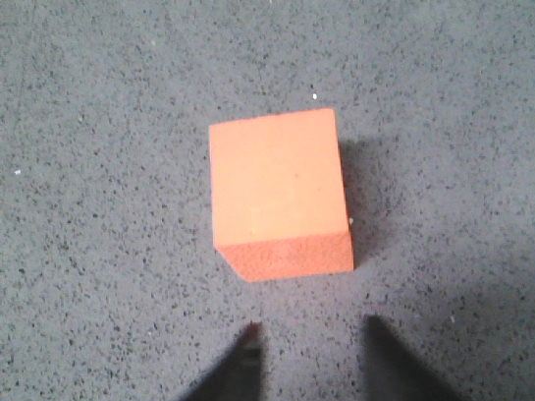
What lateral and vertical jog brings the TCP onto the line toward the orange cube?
left by 18 mm, up by 10 mm
